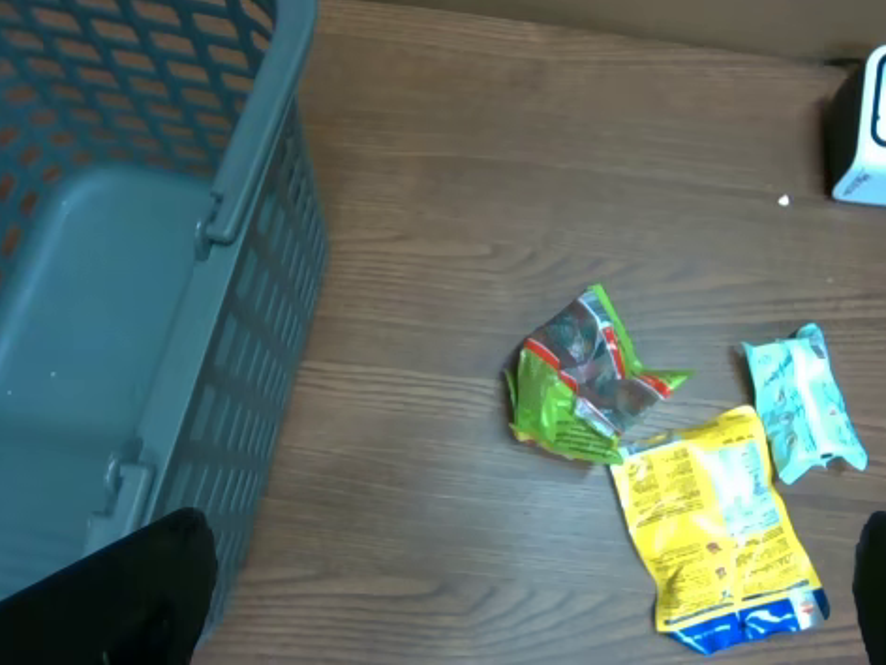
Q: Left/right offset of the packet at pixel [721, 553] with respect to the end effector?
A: 15.3 cm to the right
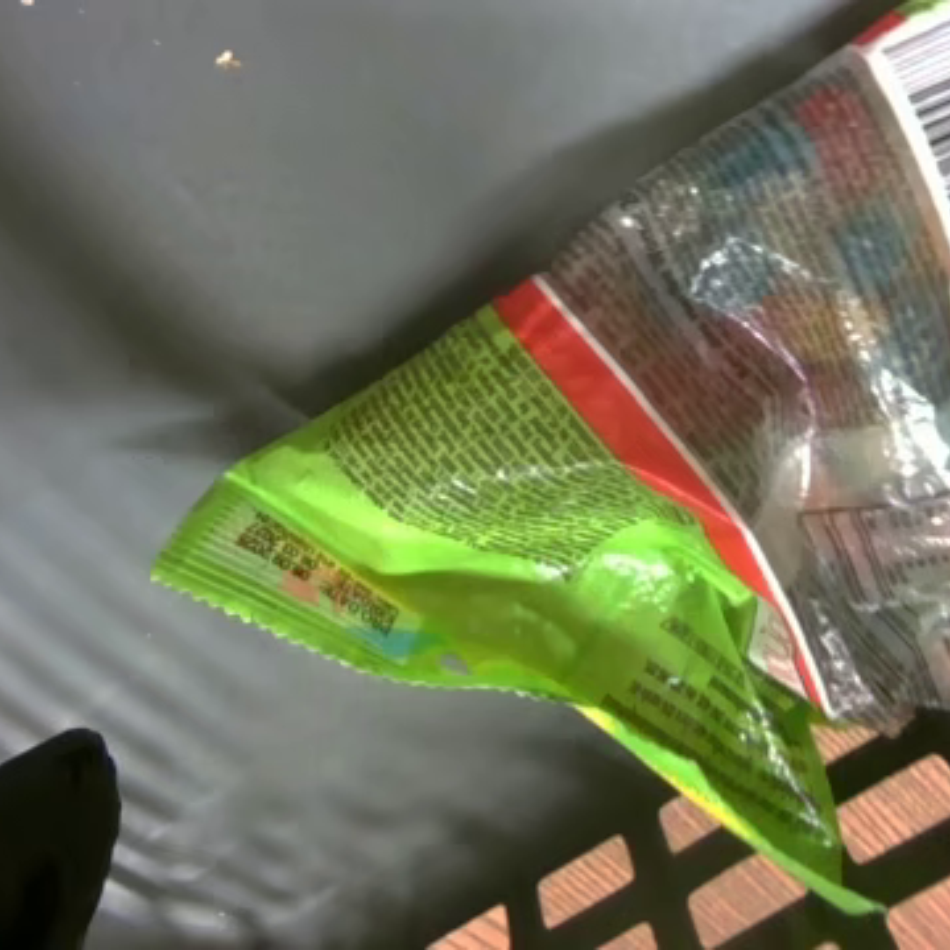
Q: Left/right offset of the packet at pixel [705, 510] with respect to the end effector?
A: 2.7 cm to the right
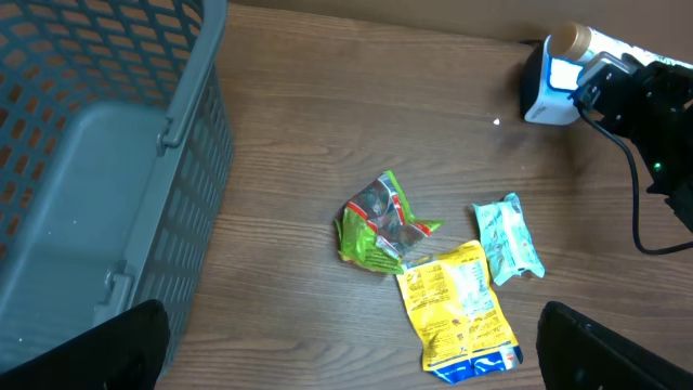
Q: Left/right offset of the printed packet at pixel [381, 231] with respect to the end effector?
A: 4.4 cm to the right
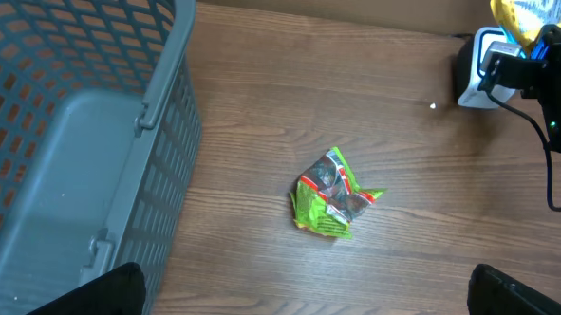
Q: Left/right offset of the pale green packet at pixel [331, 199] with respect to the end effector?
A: 4.5 cm to the right
